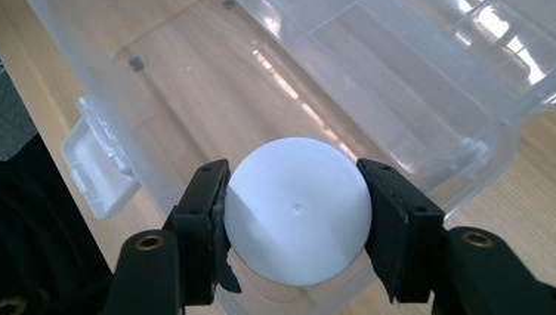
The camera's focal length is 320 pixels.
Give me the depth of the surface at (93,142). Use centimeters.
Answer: 21.7 cm
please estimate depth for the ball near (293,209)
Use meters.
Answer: 0.080 m
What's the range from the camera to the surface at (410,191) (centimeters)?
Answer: 7.9 cm
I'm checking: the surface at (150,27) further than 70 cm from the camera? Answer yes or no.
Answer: No
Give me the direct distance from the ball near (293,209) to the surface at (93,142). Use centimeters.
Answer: 19.1 cm
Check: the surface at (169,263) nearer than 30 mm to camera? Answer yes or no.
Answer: No
